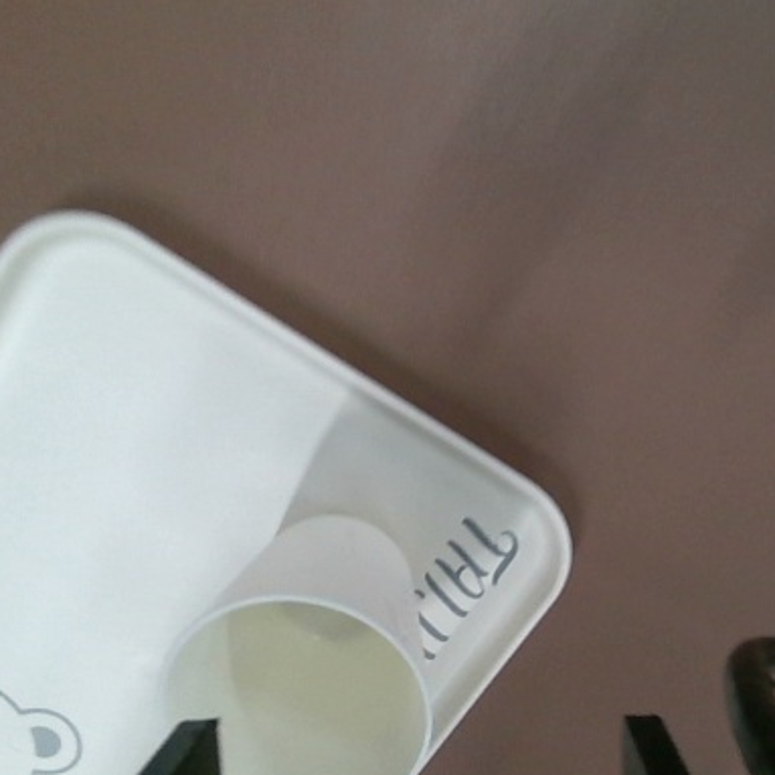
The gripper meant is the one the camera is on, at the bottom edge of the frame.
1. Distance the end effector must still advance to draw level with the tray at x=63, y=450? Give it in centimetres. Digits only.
12.1
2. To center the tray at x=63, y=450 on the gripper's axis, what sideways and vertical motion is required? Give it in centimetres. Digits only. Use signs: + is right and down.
-13.3, -4.7
